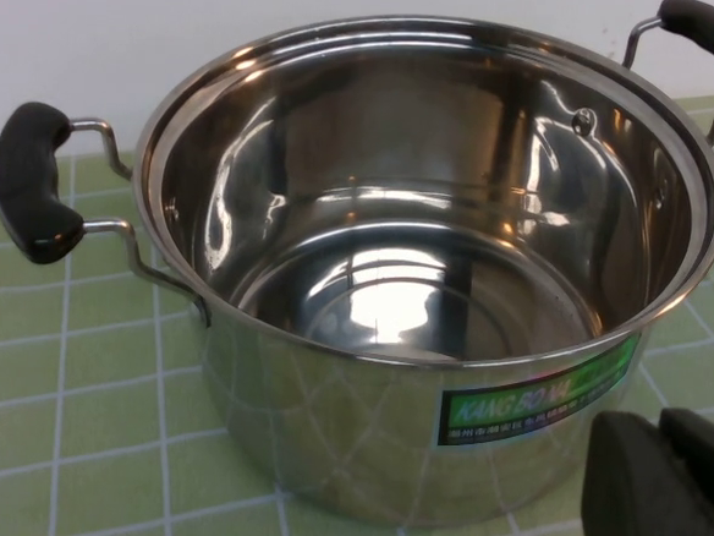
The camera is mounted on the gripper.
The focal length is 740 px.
### What distance separates the surface at 220,373 from the camera? A rough figure will do. Tell me briefly.
The surface at 220,373 sits about 29 cm away.

### Quick sanity check: the surface at 172,504 more than 19 cm out from the camera? (yes/no)
Yes

### Report the depth value at the pot near 422,257. A rough figure will do. Tell me briefly.
About 44 cm from the camera.

### Guess how far the surface at 539,97 is from the lens. A rough figure will do. Tell me briefly.
Looks like 38 cm.

### When you look at this photo, can you tell me which of the two, the surface at 179,443 or the surface at 278,264, is positioned farther away from the camera that took it? Tell me briefly.
The surface at 278,264 sits farther back.

### Which has the lower depth value, the surface at 98,349 or the surface at 131,25? Tell me briefly.
Closer: the surface at 98,349

### The surface at 220,373 to the pot near 422,257, how far? A rough figure will do. Tell me briefly.
They're about 18 cm apart.

